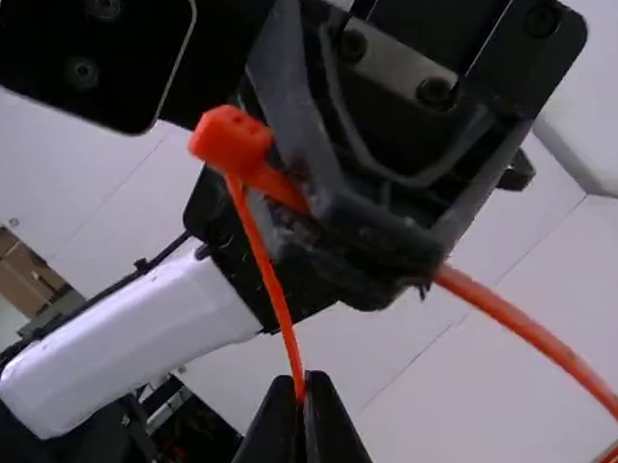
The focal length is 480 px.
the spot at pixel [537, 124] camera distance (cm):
83
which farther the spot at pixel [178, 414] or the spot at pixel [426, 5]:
spot at pixel [178, 414]
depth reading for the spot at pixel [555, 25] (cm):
11
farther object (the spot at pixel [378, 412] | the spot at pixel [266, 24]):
spot at pixel [378, 412]
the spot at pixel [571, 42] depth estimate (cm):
11
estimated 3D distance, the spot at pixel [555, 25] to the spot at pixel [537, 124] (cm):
81
